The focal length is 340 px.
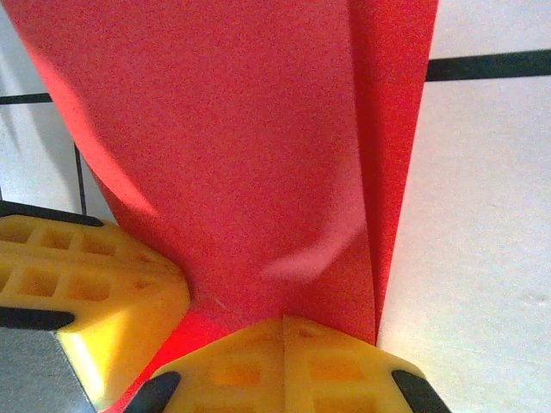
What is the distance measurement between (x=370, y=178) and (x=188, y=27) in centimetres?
6.0

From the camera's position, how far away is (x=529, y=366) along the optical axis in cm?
6.3

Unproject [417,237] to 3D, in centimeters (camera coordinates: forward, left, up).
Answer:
(7.0, -2.9, -0.6)

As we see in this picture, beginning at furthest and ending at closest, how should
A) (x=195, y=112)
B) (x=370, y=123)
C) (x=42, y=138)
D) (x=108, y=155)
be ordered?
(x=42, y=138), (x=108, y=155), (x=195, y=112), (x=370, y=123)

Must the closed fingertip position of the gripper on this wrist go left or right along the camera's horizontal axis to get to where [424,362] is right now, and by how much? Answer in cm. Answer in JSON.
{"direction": "right", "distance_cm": 3.1}

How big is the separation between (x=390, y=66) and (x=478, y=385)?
66mm

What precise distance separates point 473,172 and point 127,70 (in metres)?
0.102

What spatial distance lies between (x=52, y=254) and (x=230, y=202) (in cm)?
5.6

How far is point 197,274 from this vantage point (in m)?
0.109

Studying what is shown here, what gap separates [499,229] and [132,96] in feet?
0.349

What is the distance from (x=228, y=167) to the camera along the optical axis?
9.0 centimetres

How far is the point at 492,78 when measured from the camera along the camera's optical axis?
0.058 m

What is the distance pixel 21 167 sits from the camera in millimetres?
180

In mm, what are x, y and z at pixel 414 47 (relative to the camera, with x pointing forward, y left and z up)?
(62, -26, 30)

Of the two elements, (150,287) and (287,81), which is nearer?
(287,81)

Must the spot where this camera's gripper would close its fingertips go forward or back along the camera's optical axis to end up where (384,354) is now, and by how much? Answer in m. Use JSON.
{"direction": "back", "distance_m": 0.025}

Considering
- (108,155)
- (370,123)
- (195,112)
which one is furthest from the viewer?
(108,155)

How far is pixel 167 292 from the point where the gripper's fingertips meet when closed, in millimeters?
39

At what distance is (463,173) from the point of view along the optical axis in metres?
0.063

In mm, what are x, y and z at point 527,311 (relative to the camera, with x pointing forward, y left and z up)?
(61, -46, -18)

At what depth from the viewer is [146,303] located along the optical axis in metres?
0.099

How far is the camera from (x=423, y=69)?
63mm

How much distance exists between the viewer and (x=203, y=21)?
3.26 inches

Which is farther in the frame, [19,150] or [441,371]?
[19,150]

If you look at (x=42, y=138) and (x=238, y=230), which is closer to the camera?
(x=238, y=230)

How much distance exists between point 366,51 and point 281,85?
1.9 cm

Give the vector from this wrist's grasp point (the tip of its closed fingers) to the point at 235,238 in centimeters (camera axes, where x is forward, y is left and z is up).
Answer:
(0.1, 1.3, 2.7)
